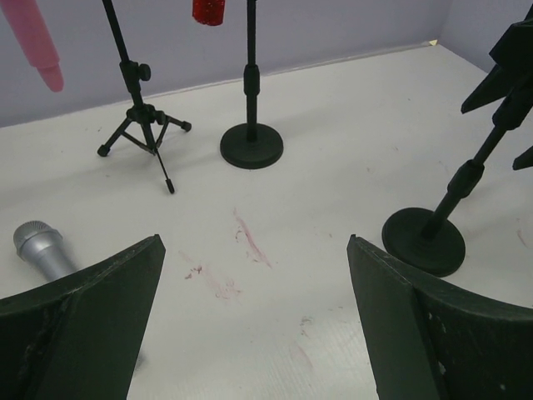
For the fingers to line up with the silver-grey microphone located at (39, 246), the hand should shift 269 millimetres to the left.
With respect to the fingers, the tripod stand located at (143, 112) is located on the left.
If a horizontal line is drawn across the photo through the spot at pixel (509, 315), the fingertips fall above it.
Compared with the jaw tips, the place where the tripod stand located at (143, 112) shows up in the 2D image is higher.
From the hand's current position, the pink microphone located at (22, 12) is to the left.
